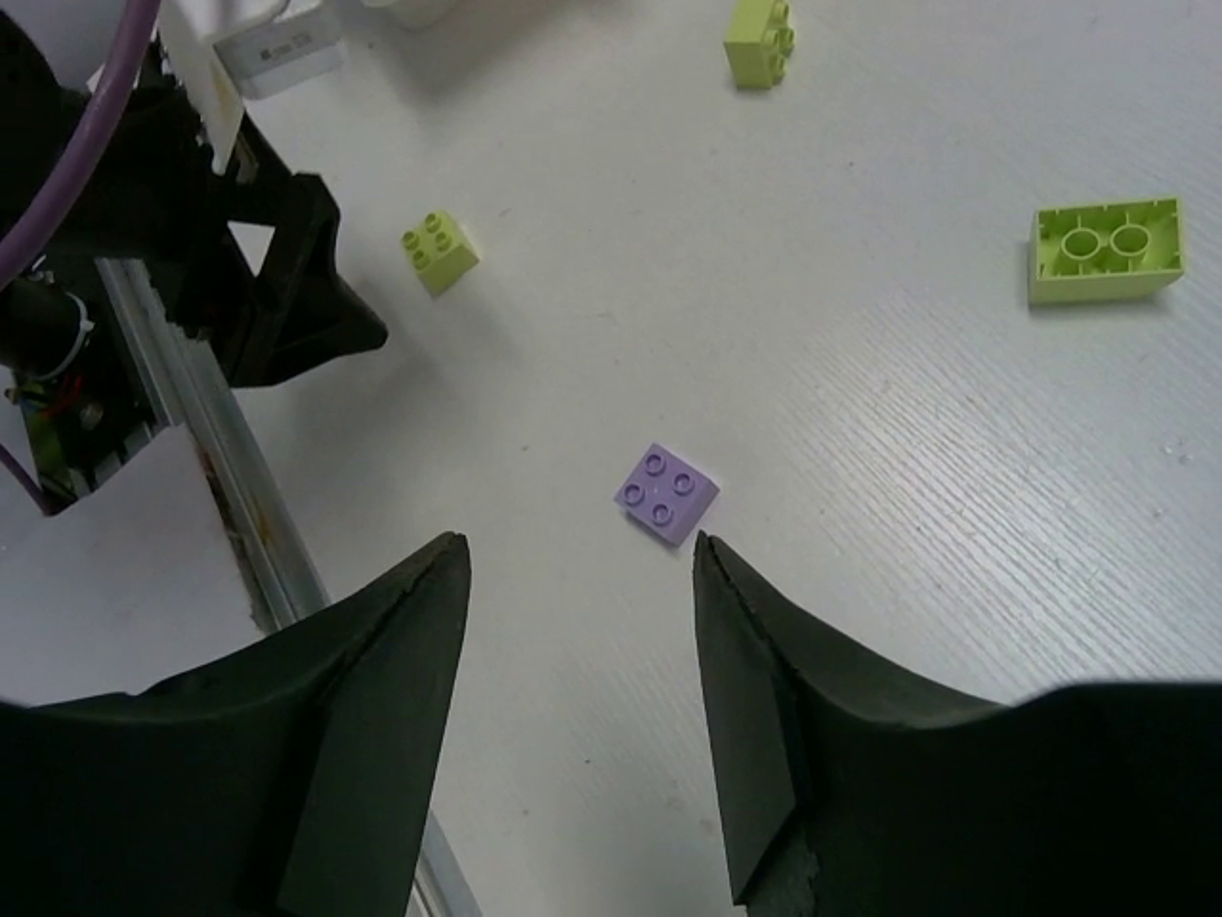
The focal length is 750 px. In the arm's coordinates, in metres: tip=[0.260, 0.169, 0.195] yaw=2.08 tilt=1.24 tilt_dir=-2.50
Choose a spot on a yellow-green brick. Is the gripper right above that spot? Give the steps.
Yellow-green brick: at (757, 37)
Spot straight below the gripper: (751, 644)
Error right in the image ≈ 0.026 m
Error up in the image ≈ 0.278 m
Image right, in the arm's axes = (cos(yaw), sin(yaw)) = (cos(2.08), sin(2.08)) = (-0.487, 0.873)
Image up, in the arm's axes = (-sin(yaw), cos(yaw)) = (-0.873, -0.487)
Move = error right * image right + error up * image up = 0.026 * (-0.487, 0.873) + 0.278 * (-0.873, -0.487) = (-0.255, -0.113) m
Goal = tip + move = (0.260, 0.169) + (-0.255, -0.113) = (0.005, 0.056) m
Length of the move = sqrt((-0.255)^2 + (-0.113)^2) = 0.279 m
Lined up (within 0.02 m)? 0.279 >= 0.02, so no
